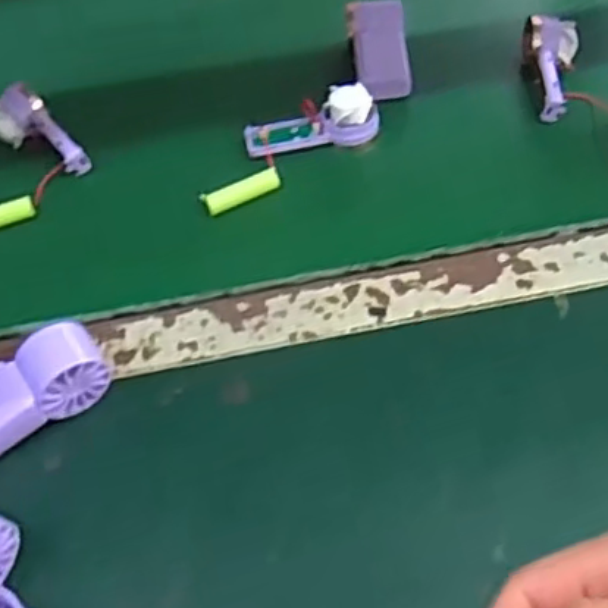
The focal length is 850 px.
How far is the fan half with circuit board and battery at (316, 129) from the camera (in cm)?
59.0
